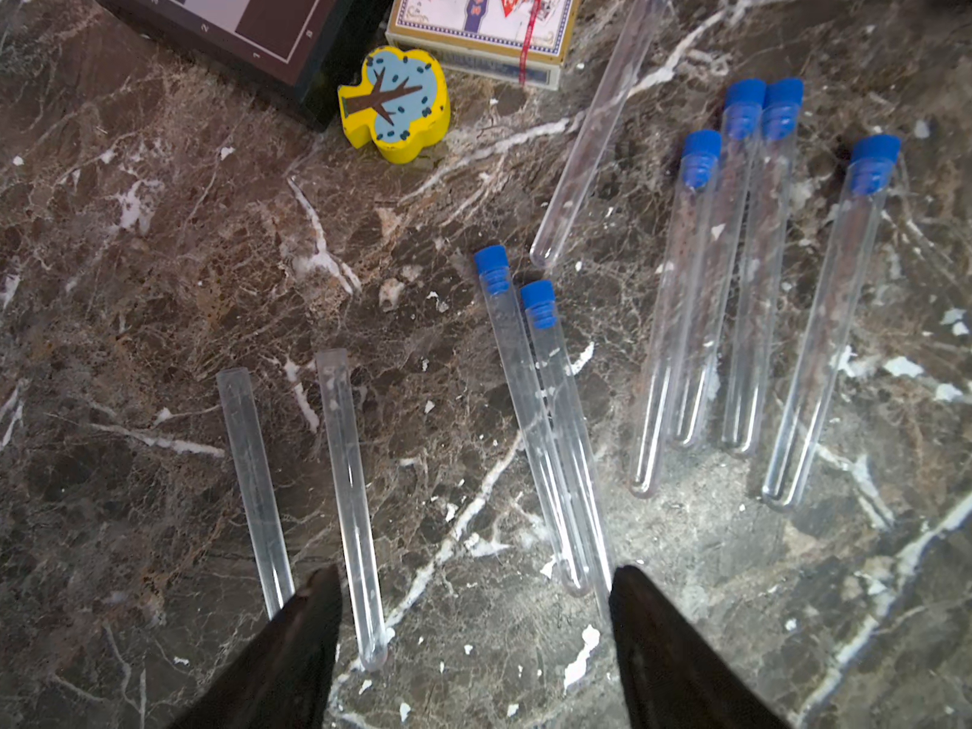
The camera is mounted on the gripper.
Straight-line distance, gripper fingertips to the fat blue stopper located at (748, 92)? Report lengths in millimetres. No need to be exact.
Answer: 223 mm
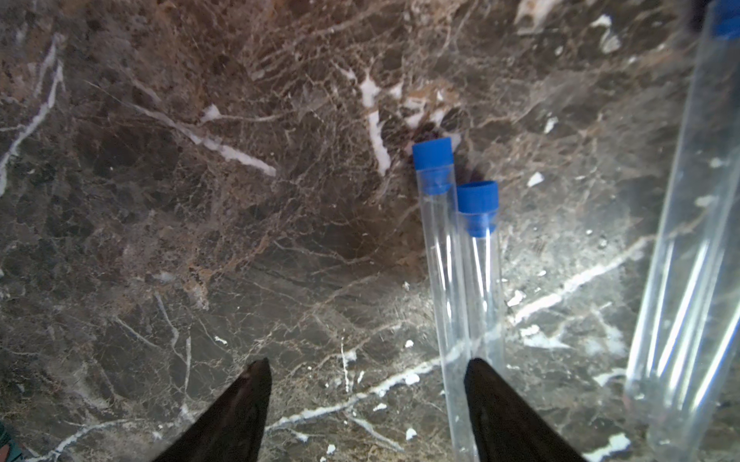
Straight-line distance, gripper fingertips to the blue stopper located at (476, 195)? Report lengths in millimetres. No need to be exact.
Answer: 77 mm
